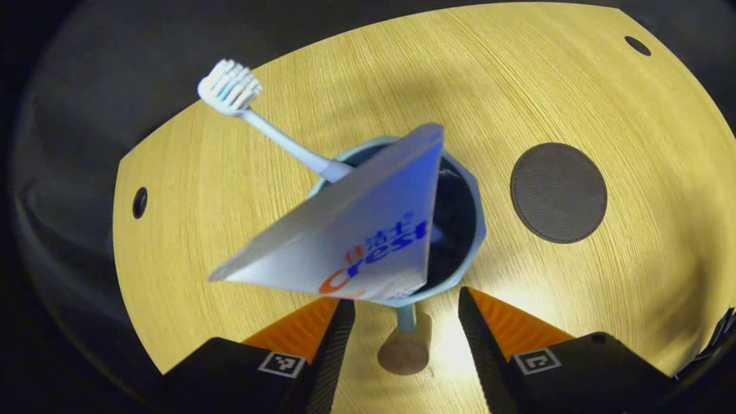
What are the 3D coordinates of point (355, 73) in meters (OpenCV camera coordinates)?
(-0.023, -0.218, 0.335)

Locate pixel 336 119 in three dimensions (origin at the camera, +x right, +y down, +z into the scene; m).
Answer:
(-0.045, -0.134, 0.337)

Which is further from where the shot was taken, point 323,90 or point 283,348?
point 323,90

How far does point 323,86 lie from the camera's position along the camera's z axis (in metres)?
0.344

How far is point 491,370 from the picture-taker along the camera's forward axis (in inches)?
2.70

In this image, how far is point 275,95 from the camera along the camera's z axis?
0.360m

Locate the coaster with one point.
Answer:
(558, 192)

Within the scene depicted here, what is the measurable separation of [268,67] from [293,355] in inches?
18.21

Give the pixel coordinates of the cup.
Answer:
[475, 229]

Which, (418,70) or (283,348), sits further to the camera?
(418,70)

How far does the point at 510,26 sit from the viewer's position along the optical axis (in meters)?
0.286

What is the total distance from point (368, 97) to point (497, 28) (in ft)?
0.871

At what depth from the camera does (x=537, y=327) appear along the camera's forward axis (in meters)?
0.080

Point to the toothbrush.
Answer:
(259, 118)

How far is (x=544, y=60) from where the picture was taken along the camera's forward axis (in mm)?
279

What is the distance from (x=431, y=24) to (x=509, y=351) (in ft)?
1.524

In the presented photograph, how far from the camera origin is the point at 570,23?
256 mm

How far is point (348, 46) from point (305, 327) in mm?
419

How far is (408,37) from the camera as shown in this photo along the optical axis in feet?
1.050
